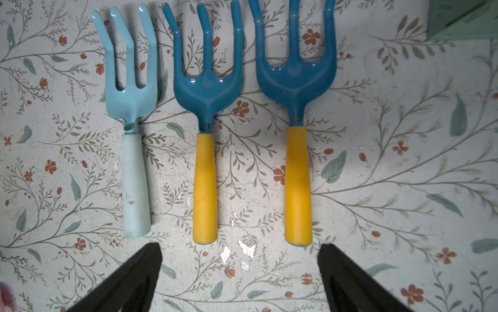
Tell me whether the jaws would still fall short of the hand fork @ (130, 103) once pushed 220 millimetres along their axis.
nope
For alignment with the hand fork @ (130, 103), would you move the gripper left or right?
left
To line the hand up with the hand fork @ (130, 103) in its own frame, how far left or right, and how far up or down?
left 124 millimetres, up 47 millimetres
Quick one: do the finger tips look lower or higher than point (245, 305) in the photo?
higher
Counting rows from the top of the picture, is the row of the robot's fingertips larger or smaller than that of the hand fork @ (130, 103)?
larger
